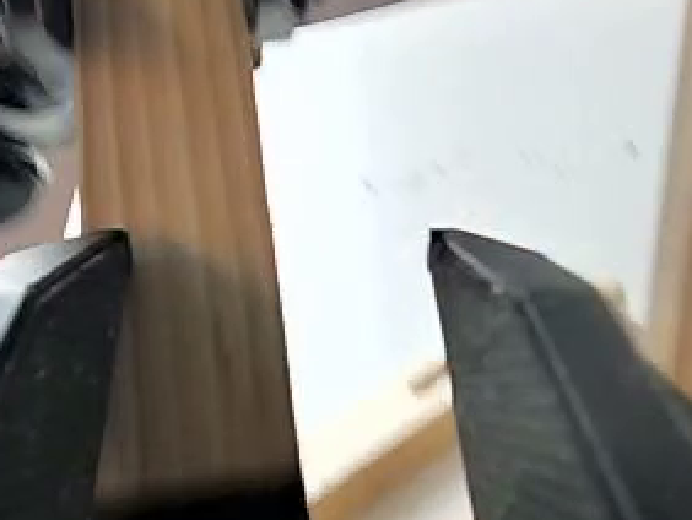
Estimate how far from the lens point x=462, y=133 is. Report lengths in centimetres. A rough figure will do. 57 cm
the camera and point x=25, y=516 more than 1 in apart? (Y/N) Y
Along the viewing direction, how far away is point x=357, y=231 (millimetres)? 492 mm
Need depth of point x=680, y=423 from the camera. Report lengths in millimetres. 64 mm
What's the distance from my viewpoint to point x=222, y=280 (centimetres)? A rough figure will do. 12 cm
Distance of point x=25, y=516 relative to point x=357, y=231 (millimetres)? 426 mm
